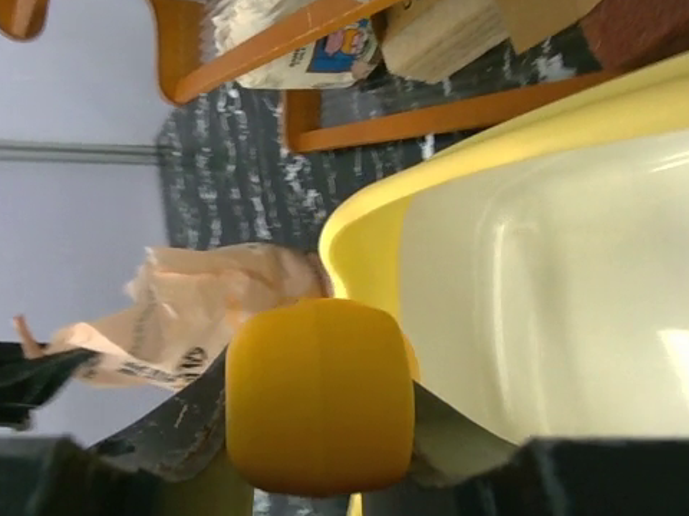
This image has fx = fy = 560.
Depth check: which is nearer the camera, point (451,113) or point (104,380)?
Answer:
Point (451,113).
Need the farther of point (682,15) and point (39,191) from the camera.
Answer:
Point (39,191).
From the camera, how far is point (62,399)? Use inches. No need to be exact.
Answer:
37 inches.
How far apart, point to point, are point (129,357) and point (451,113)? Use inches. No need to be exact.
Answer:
13 inches.
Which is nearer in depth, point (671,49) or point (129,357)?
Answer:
Point (671,49).
